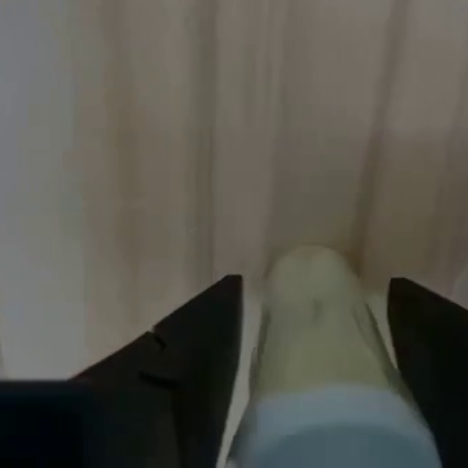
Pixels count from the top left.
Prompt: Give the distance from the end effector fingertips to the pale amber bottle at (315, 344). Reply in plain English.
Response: The pale amber bottle at (315, 344) sits 3.7 centimetres from the gripper's fingertips.

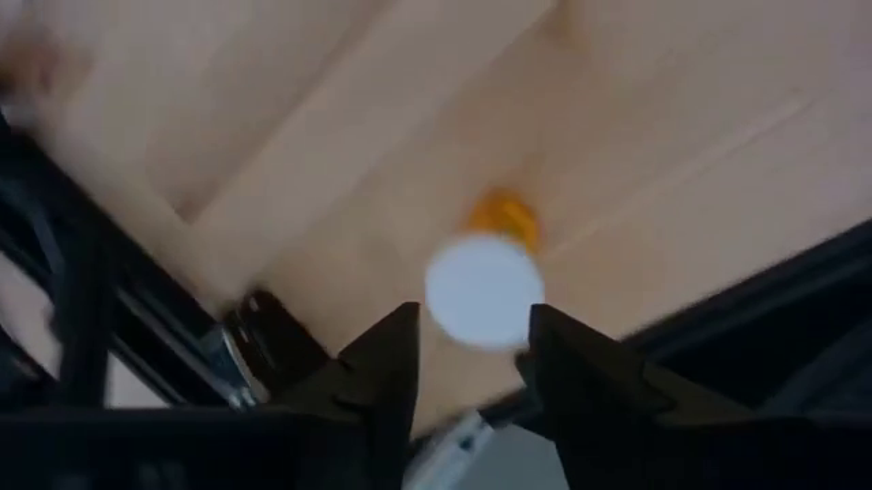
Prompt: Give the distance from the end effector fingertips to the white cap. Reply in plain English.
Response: The white cap sits 6.8 centimetres from the gripper's fingertips.

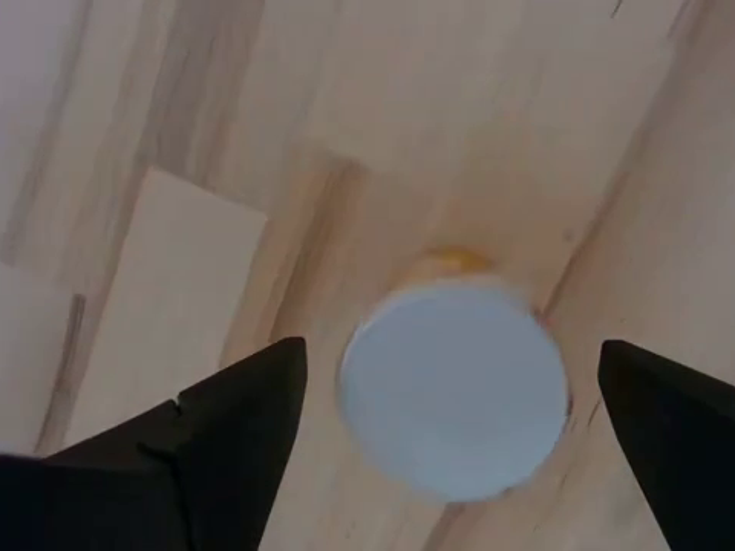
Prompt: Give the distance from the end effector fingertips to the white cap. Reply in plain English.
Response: The white cap sits 1.5 centimetres from the gripper's fingertips.

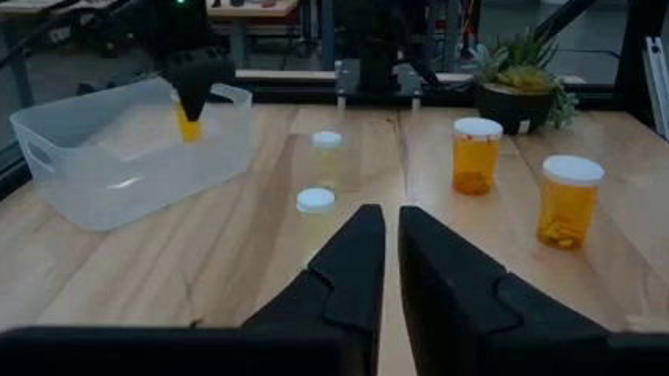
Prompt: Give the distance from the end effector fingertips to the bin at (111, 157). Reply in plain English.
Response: The bin at (111, 157) sits 38.2 centimetres from the gripper's fingertips.

